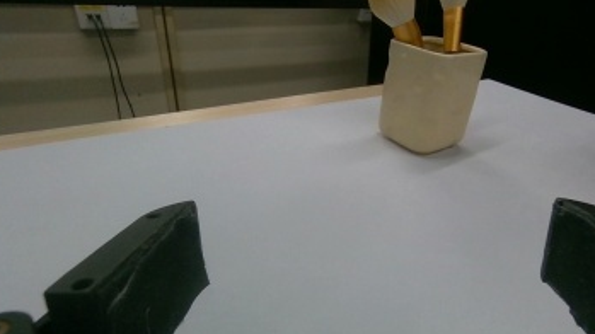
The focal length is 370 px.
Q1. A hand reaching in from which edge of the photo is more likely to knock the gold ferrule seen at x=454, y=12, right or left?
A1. right

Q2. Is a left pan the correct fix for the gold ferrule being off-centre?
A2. no

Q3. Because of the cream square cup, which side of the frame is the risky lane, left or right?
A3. right

